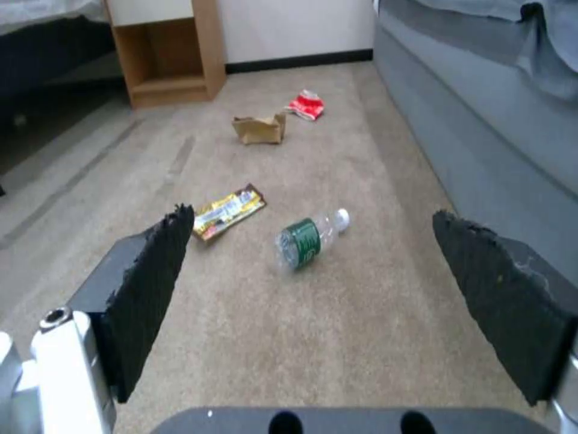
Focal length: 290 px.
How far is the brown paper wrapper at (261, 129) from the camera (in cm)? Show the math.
Physical span: about 16.7 cm
Edge pixels: (236, 132), (284, 127)
Span in the image = sqrt((284 - 236)^2 + (132 - 127)^2) = 48 px
Depth = focal length * physical span / span in the image = 290 * 16.7 / 48 = 100.9 cm
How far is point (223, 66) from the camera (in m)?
1.591
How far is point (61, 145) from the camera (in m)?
1.171
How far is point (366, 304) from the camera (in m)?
0.502
